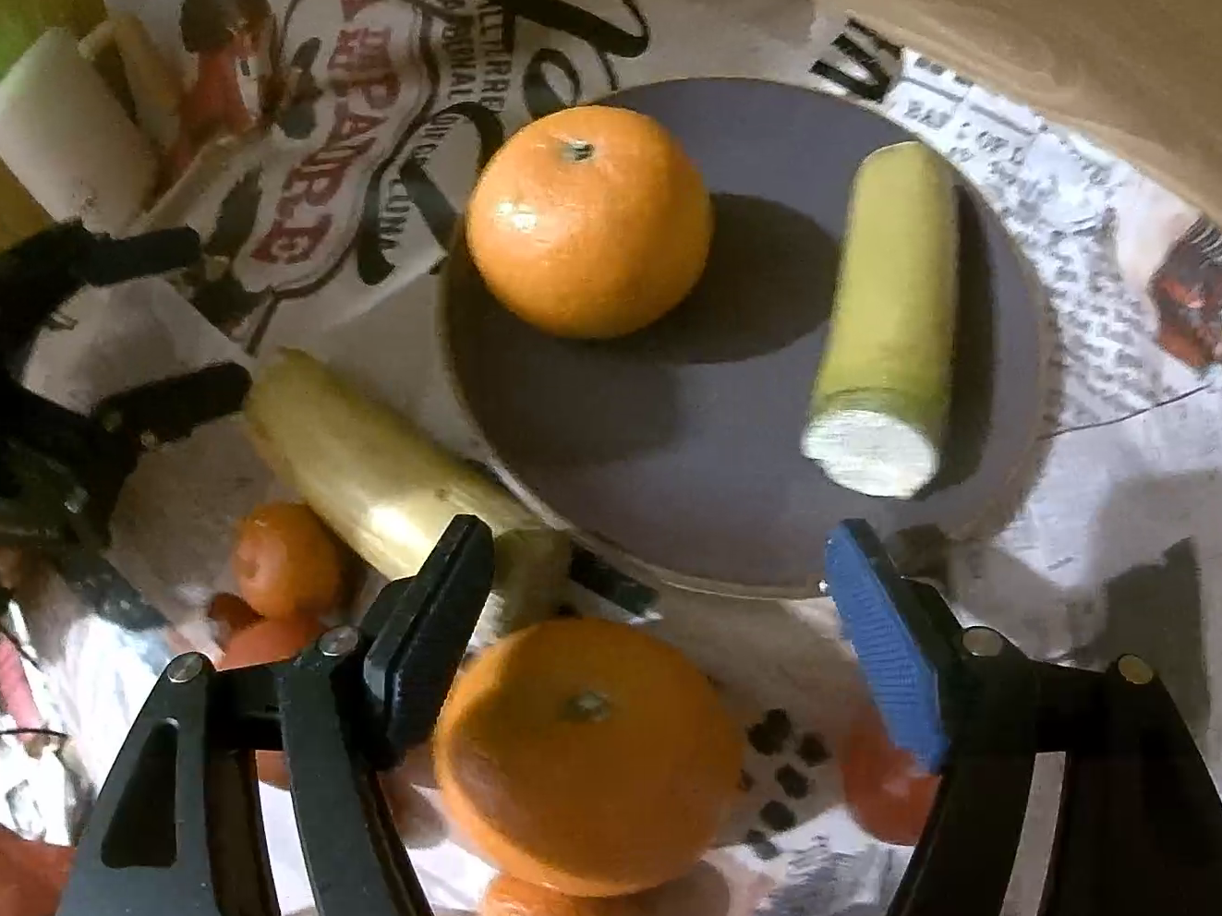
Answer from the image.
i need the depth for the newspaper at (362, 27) about 20.2 cm
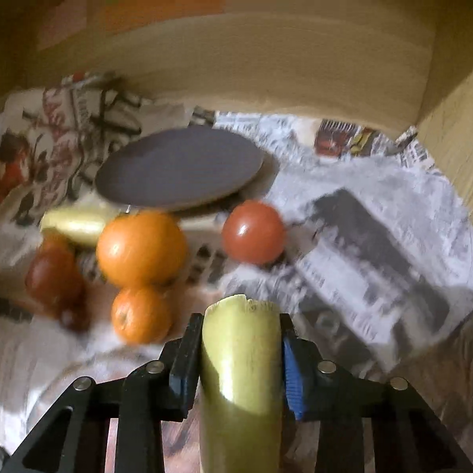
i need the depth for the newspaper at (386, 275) about 17.2 cm
